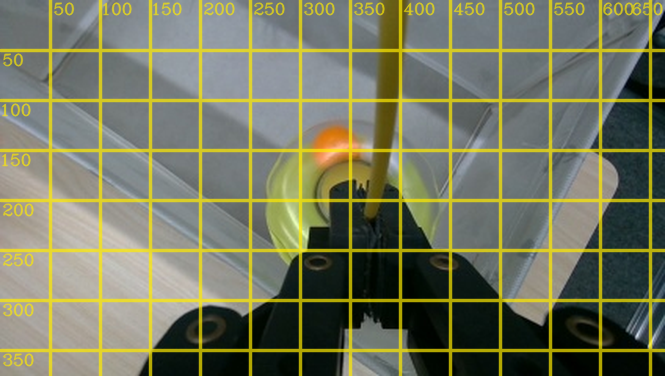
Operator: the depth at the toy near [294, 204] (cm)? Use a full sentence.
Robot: The toy near [294, 204] sits 16.1 centimeters from the camera.
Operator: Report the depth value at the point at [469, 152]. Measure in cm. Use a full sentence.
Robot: In camera coordinates, the point at [469, 152] has a depth of 37.5 centimeters.
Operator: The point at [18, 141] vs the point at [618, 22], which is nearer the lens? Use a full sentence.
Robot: Looking at the point at [18, 141] and the point at [618, 22], what sits nearer the lens is the point at [618, 22].
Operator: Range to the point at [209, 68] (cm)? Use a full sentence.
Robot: Along the camera's viewing axis, the point at [209, 68] is 38.8 centimeters out.
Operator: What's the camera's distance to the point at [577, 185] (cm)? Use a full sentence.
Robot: The depth at the point at [577, 185] is 37.7 centimeters.
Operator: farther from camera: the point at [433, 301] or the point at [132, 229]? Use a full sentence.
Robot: For the point at [433, 301] versus the point at [132, 229], the deeper object is the point at [132, 229].
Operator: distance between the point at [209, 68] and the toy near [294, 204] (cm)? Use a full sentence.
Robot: The point at [209, 68] and the toy near [294, 204] sit about 29.5 centimeters from each other.
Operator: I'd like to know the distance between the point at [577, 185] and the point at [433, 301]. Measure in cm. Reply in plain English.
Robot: Straight-line distance, the point at [577, 185] to the point at [433, 301]: 40.5 centimeters.
